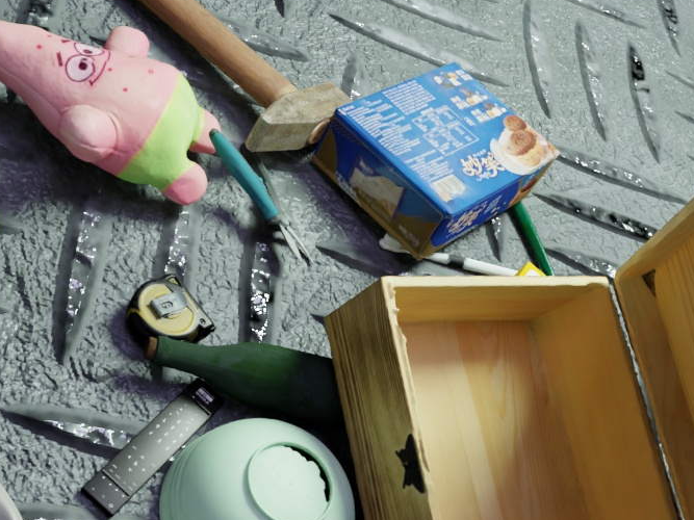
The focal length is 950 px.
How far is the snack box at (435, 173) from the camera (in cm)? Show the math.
Edges: (358, 98), (490, 220)
Physical size ≈ 18.0 cm
Size in pixels = √((490 - 358)² + (220 - 98)²) = 180 px
Depth = focal length · physical size / size in pixels = 950 · 18.0 / 180 = 95.0 cm
